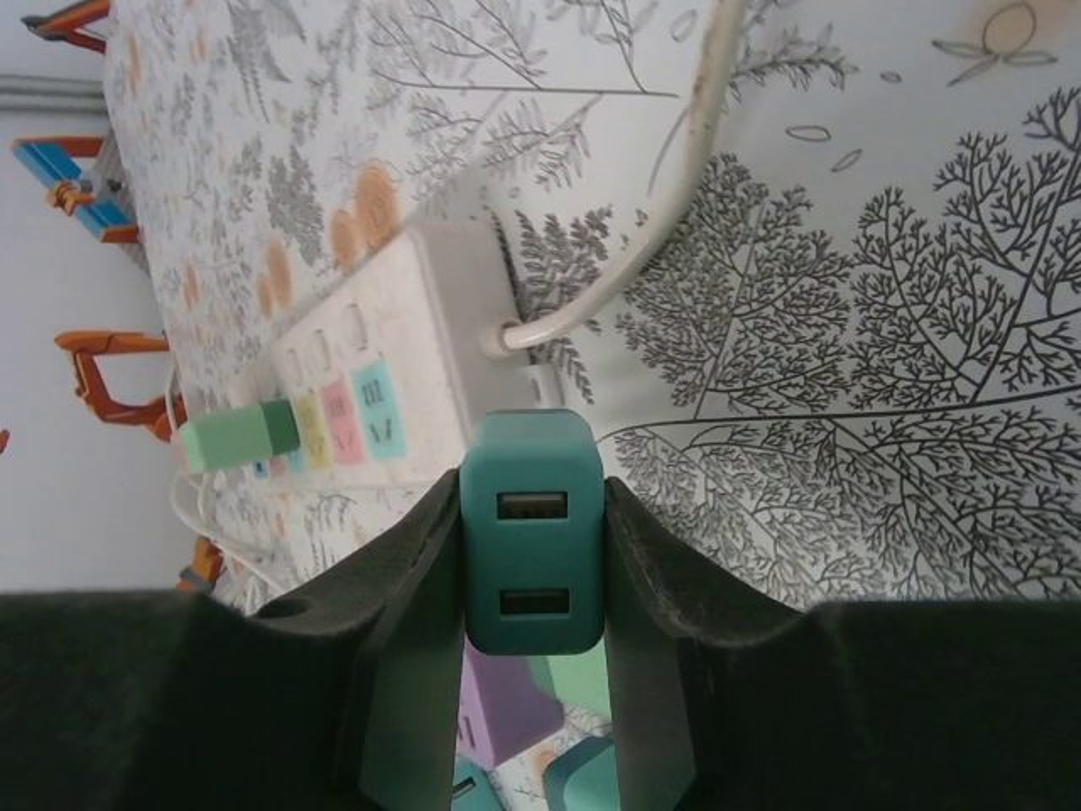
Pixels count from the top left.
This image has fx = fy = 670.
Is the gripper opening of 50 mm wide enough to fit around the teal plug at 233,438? Yes
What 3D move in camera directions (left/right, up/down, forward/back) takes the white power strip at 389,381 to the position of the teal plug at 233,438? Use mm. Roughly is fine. Left: 93 mm, then down: 24 mm, then forward: 86 mm
